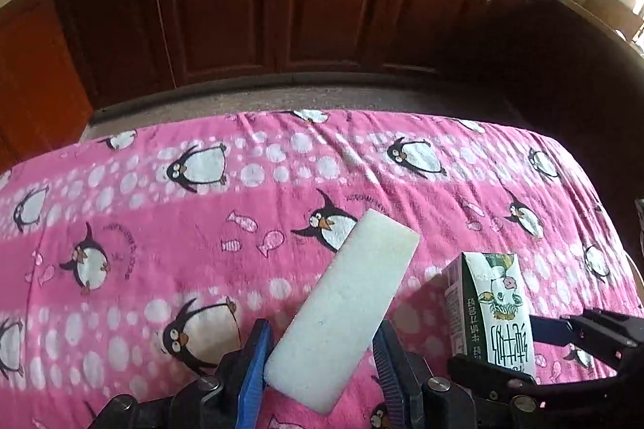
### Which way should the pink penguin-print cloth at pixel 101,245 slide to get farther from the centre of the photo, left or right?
Left

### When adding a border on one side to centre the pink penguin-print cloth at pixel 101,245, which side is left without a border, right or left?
Right

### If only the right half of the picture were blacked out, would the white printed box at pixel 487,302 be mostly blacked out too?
Yes

